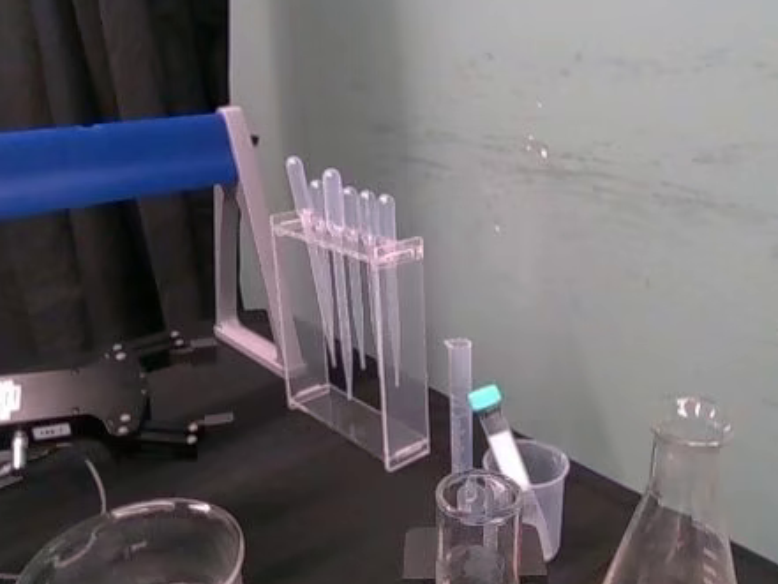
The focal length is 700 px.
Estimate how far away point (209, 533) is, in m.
0.333
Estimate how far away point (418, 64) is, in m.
1.000
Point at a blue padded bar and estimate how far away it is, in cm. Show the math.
Position in the image: (9, 173)
Opposite edges: (74, 127), (82, 207)
Span in pixels = √((82 − 74)² + (207 − 127)²) = 80 px
Real span ≈ 7.0 cm
Depth = focal length × real span ÷ span in pixels = 700 × 7.0 ÷ 80 = 61.2 cm
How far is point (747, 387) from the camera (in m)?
0.724
